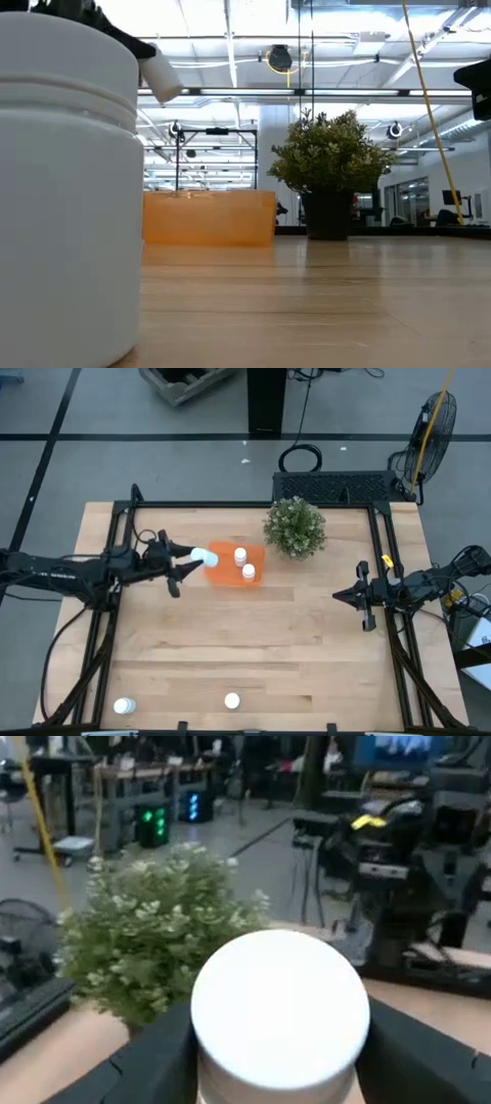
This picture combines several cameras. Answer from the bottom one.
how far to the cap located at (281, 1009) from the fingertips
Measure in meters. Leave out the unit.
0.022
